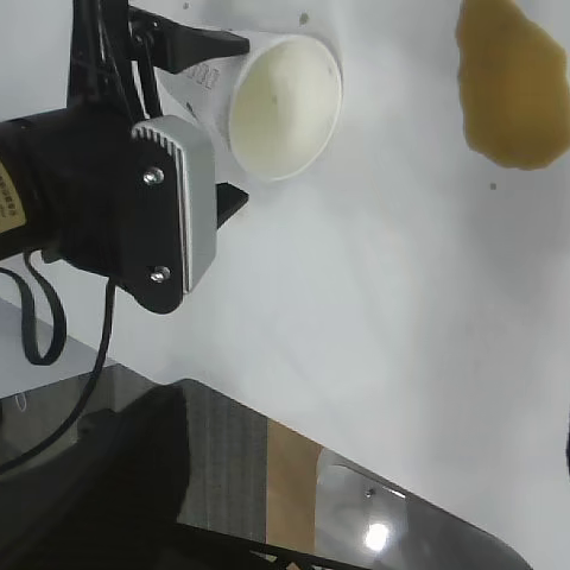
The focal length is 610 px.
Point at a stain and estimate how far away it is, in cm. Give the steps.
Position in the image: (518, 106)
Endpoints: (459, 87), (566, 80)
Apparent span = √((566 − 459)² + (87 − 80)²) = 107 px
Actual span ≈ 5.9 cm
Distance from the camera = focal length × actual span / apparent span = 610 × 5.9 / 107 = 33.6 cm
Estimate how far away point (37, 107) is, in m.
0.614
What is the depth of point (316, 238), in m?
0.418
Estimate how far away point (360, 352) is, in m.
0.406
